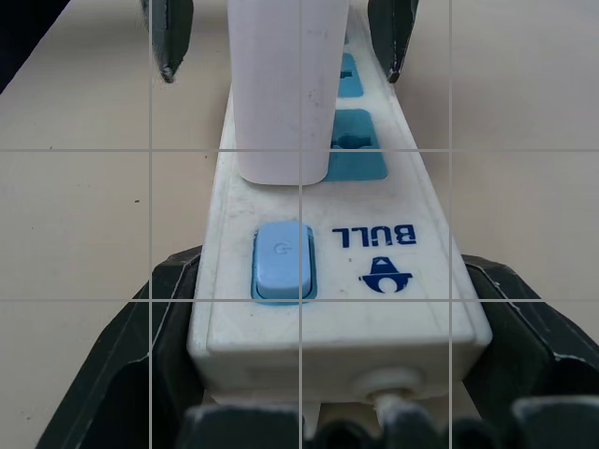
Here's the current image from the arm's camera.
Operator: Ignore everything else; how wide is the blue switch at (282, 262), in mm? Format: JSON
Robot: {"value_mm": 12}
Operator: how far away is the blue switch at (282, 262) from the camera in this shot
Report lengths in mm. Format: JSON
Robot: {"value_mm": 72}
